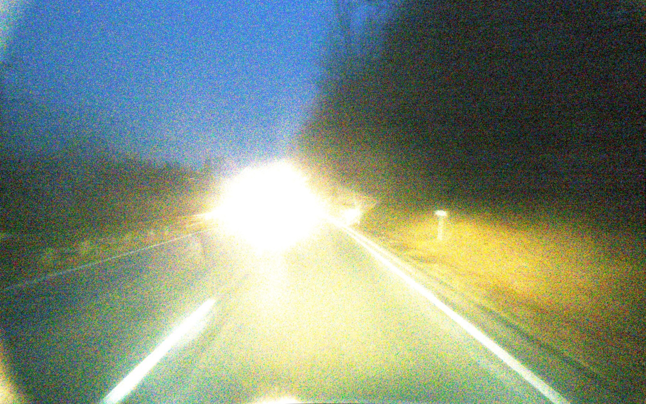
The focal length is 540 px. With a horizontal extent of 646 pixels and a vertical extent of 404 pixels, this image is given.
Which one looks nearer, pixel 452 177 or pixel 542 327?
pixel 542 327

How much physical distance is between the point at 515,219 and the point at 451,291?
15.7ft

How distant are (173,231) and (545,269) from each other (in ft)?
57.3

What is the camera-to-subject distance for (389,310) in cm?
758

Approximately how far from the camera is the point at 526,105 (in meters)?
20.3

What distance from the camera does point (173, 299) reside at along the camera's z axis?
7.96 meters

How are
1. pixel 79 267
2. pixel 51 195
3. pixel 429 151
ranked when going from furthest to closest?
1. pixel 51 195
2. pixel 429 151
3. pixel 79 267

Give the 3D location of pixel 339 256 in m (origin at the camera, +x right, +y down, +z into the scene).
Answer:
(0.30, 1.49, 14.81)

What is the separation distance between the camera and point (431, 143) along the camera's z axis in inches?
1238

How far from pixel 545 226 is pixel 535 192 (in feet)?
11.0

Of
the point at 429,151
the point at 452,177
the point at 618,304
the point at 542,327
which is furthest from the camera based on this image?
the point at 429,151

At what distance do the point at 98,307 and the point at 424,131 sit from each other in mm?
26663

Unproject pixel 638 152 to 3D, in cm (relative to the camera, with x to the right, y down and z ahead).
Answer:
(729, -104, 1278)

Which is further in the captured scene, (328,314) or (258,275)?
(258,275)

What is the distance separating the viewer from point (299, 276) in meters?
10.8

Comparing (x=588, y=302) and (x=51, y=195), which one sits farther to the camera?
(x=51, y=195)

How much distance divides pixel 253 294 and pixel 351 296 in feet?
5.24

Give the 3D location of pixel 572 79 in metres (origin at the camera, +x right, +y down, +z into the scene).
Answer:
(6.64, -3.08, 14.76)

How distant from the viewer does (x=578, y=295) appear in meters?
7.59

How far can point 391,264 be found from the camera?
13.3 meters

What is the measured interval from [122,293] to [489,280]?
6344 mm

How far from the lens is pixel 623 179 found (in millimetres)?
11352

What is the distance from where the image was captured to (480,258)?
477 inches
